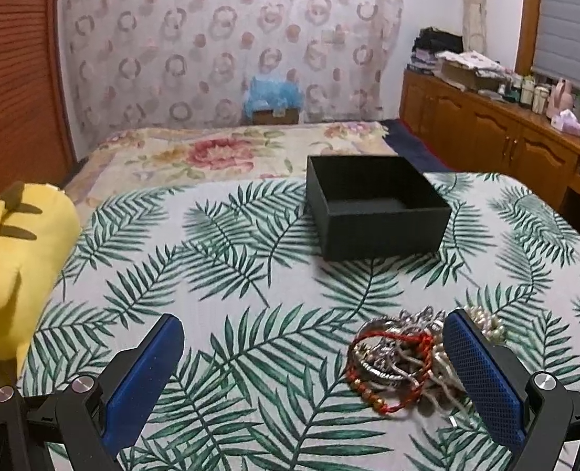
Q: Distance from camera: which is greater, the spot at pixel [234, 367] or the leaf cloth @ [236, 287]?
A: The leaf cloth @ [236, 287].
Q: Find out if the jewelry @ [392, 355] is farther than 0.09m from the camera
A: Yes.
